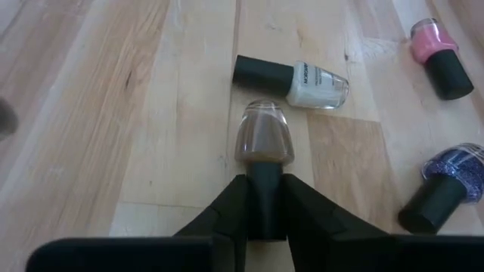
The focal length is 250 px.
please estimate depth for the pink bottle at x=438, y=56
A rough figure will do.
~157 mm

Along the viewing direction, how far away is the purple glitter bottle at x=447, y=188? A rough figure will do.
~112 mm

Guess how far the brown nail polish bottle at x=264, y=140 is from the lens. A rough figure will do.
~106 mm

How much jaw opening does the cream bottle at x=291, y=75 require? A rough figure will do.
~19 mm

